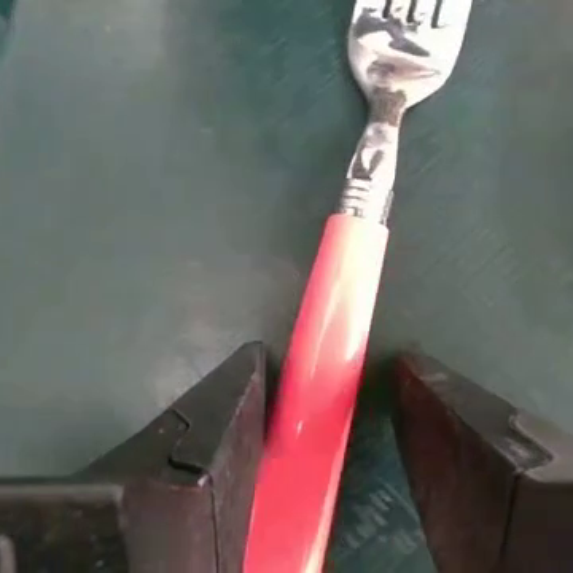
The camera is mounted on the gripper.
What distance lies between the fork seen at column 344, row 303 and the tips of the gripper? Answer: Around 1.8 centimeters
